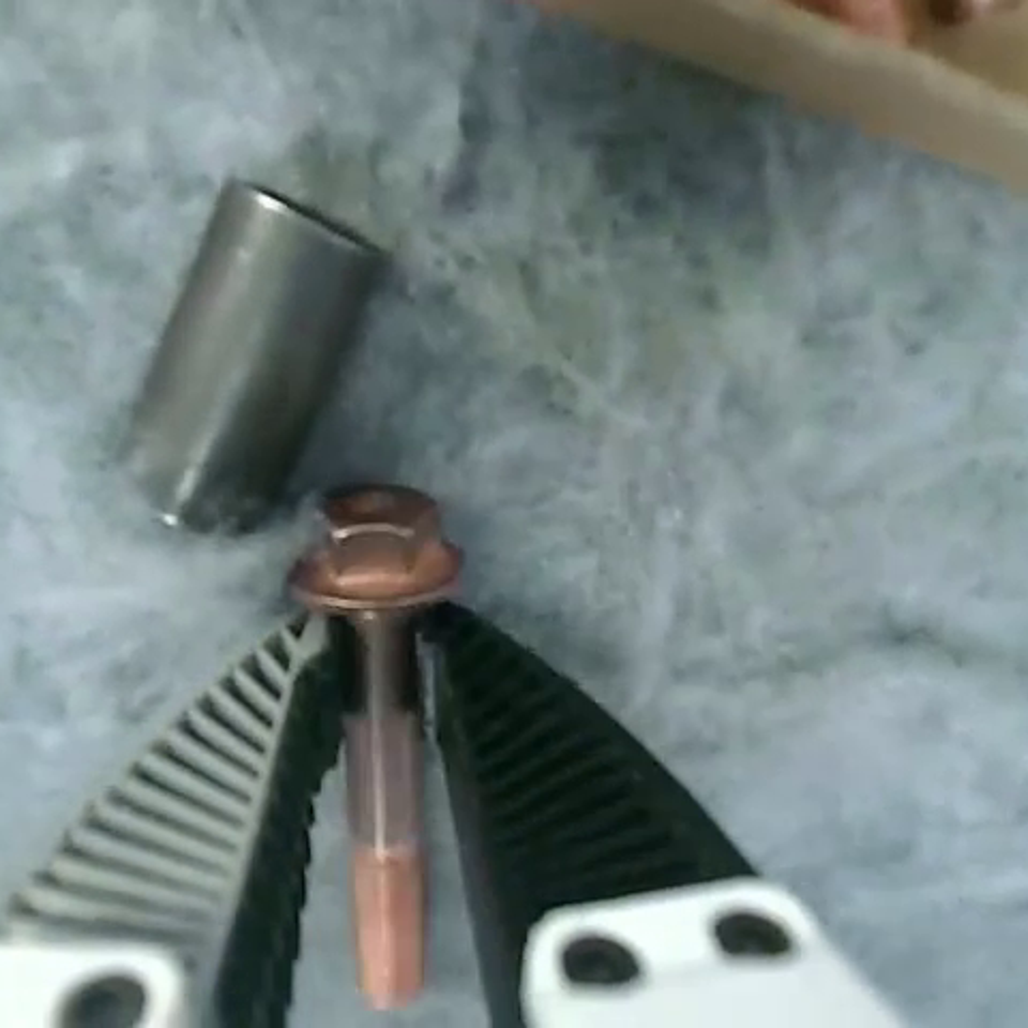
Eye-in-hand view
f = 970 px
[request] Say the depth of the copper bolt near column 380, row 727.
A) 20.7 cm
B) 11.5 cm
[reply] B) 11.5 cm
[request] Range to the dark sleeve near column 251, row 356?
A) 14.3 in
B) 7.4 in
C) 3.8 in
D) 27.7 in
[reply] C) 3.8 in
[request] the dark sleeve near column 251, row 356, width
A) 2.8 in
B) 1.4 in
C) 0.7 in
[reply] C) 0.7 in
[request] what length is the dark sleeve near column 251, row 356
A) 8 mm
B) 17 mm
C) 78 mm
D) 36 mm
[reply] D) 36 mm
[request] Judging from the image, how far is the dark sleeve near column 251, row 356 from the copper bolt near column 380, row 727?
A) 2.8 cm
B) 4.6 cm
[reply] B) 4.6 cm
